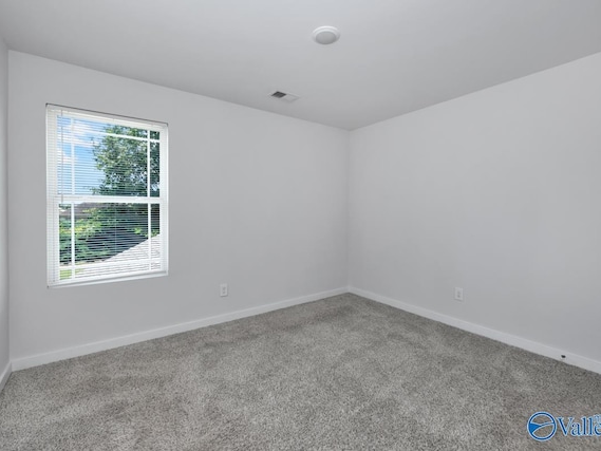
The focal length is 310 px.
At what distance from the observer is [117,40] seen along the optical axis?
211cm

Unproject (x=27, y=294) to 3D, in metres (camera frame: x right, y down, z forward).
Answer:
(-2.06, 0.52, 2.31)

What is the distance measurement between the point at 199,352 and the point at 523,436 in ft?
7.36

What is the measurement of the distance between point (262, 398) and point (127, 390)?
904 mm

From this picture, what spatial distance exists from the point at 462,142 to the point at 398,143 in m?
0.77

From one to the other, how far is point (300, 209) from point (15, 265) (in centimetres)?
270

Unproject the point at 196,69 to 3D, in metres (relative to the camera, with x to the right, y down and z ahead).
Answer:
(-0.85, -1.28, 2.50)

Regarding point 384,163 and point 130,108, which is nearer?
point 130,108

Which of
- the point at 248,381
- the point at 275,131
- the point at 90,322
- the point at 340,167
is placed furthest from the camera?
the point at 340,167

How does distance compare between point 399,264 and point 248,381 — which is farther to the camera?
point 399,264

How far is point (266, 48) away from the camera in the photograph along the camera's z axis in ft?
7.19

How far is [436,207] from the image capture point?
131 inches

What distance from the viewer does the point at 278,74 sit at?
2.59 metres

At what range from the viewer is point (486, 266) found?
2.93m

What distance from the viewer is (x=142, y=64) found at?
7.97 ft

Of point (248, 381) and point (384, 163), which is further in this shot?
point (384, 163)

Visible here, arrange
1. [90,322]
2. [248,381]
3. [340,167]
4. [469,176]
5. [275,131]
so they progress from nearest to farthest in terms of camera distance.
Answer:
[248,381]
[90,322]
[469,176]
[275,131]
[340,167]

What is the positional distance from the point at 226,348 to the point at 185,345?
0.37 m

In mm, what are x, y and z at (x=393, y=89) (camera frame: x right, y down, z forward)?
(873, -1280, 2887)

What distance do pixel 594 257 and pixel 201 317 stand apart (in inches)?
134

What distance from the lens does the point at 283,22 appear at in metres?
1.90

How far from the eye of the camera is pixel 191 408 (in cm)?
185

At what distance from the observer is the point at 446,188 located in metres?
3.25
